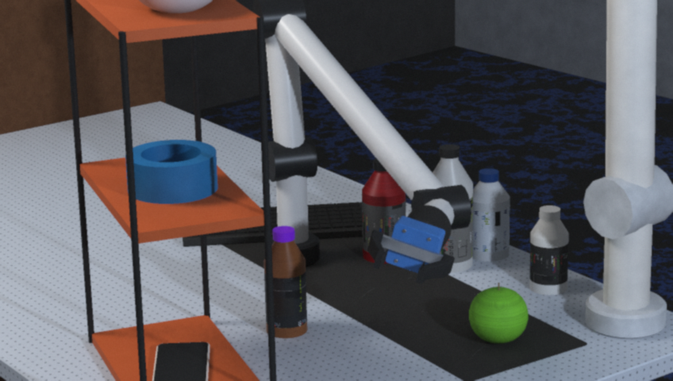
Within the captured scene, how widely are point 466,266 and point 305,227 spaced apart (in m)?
0.251

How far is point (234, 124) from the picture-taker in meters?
6.306

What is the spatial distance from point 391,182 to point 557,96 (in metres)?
3.902

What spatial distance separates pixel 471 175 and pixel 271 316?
3523 millimetres

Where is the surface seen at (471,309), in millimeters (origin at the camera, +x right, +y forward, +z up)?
(182, 2452, -161)

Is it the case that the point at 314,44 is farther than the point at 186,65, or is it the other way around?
the point at 186,65

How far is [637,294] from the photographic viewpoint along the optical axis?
2.467 meters

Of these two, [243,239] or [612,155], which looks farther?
[243,239]

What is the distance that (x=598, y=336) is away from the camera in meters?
2.476

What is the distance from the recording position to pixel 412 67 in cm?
697.8

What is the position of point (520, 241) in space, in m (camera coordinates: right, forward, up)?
(0.522, 5.148, -0.146)

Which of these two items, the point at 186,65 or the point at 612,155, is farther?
the point at 186,65

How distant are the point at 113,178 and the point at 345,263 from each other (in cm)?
52.5

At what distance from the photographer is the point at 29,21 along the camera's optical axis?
3.412 m

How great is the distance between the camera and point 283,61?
2.679 meters

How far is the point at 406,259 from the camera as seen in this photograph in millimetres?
2356

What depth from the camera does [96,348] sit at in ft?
8.104
